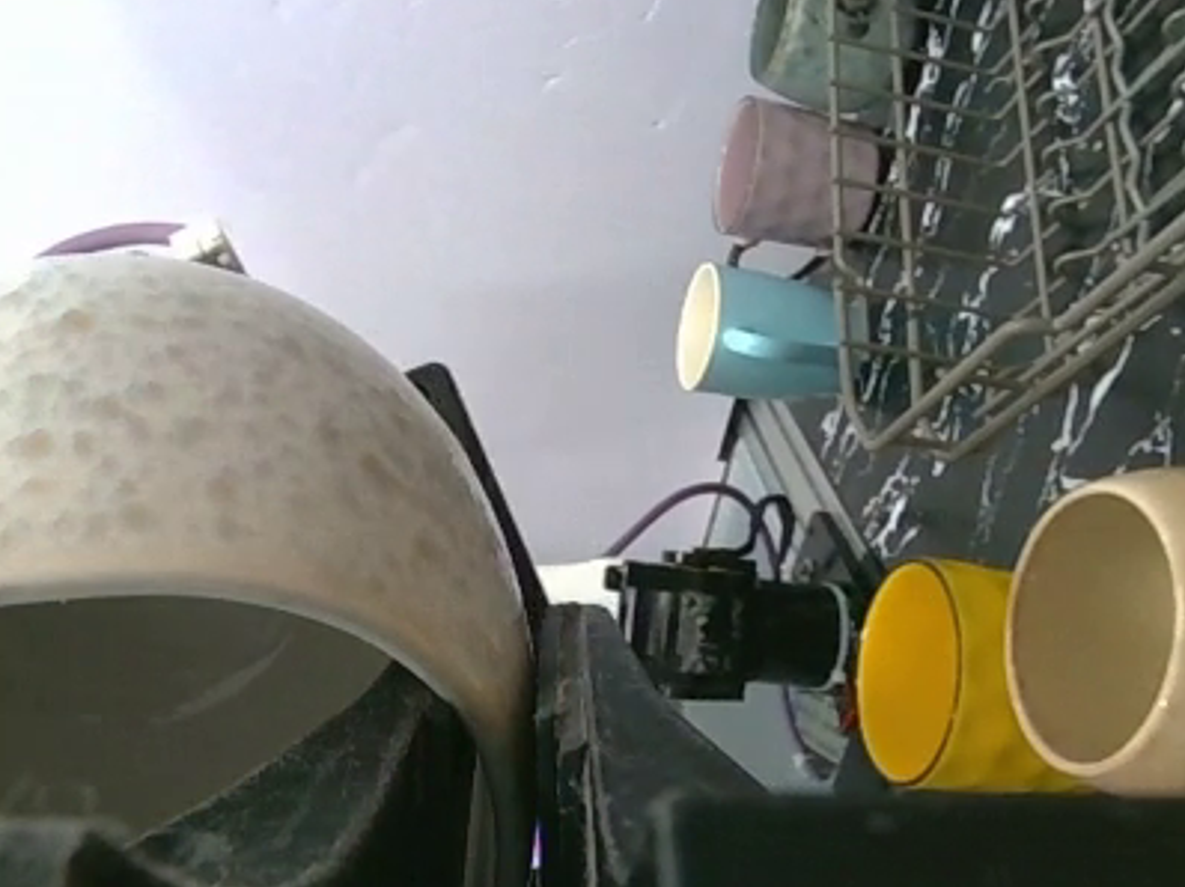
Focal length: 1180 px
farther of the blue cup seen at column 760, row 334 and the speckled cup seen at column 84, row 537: the blue cup
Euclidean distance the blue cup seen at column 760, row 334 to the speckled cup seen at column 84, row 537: 62.5 centimetres
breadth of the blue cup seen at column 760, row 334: 10.4 centimetres
